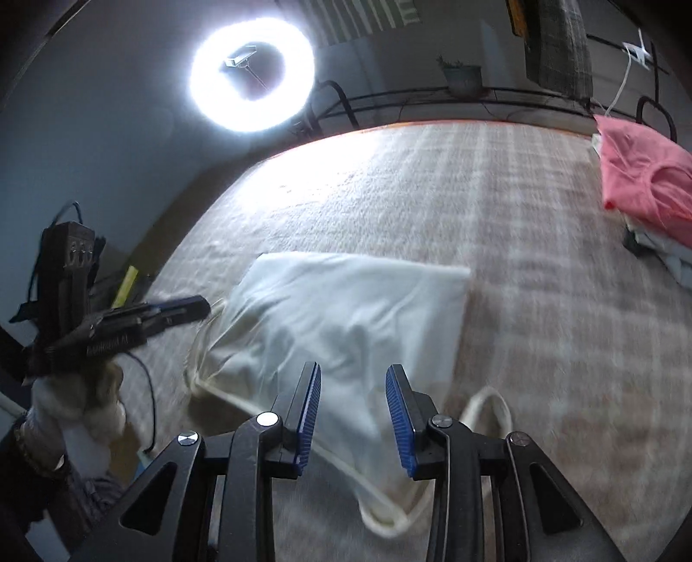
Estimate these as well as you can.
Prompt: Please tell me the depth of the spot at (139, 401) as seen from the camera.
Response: It's roughly 25.5 centimeters from the lens.

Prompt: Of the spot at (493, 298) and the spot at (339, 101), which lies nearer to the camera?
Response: The spot at (493, 298), by the look of it.

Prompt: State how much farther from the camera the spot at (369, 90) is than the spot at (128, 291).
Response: Close to 52.9 centimeters.

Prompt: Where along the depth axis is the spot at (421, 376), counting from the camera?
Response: It's about 15.3 centimeters away.

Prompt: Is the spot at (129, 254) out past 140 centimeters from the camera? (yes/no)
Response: yes

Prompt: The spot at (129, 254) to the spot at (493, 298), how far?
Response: I'd say 276.0 centimeters.

